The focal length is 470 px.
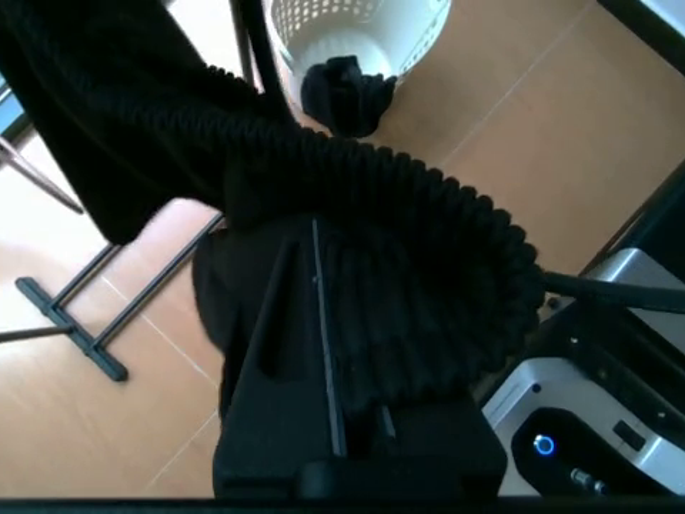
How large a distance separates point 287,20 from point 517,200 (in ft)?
2.685

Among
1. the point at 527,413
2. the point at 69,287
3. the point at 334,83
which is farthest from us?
the point at 69,287

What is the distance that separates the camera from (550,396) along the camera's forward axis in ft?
1.351

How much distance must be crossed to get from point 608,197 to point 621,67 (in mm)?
407

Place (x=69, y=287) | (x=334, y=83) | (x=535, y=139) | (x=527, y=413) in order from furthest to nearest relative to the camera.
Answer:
(x=535, y=139)
(x=69, y=287)
(x=334, y=83)
(x=527, y=413)

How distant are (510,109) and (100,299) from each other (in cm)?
130.7

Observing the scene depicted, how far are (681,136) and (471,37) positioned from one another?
692mm

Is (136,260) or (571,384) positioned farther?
(136,260)

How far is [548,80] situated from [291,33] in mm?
785

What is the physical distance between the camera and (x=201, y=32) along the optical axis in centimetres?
132.3

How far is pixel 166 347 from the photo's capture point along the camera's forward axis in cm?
124.5

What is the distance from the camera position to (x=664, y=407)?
0.434 m

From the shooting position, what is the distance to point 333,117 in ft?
3.451

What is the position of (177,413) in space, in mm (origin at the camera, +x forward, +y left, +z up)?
(1234, 453, -427)

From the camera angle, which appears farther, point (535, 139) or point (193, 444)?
point (535, 139)

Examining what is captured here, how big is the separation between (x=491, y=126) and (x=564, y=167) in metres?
0.247

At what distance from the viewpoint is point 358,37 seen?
137.2 centimetres

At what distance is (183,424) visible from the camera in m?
1.233

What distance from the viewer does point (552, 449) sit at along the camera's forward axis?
0.416 metres

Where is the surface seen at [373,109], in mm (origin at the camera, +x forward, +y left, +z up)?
(1055, -64, 330)

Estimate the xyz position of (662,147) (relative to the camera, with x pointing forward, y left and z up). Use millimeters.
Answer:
(1487, -947, 326)

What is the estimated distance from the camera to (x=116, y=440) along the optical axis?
1203 mm

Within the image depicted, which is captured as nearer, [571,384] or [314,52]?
[571,384]
